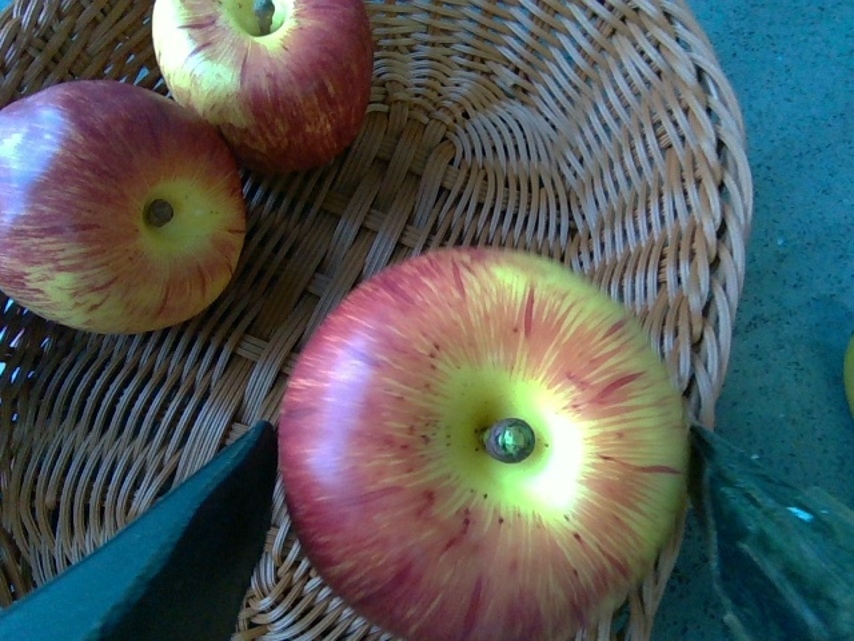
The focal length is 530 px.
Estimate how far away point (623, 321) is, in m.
0.085
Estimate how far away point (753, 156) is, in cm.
25.3
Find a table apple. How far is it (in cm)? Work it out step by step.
Position in the image: (485, 426)
Edge pixels: (279, 444), (687, 444)
Size in the image = 687 − 279 = 408 px
Real size ≈ 6.5 cm
Distance from the camera = focal length × real size / size in the image = 530 × 6.5 / 408 = 8.4 cm
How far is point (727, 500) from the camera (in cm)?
8.0
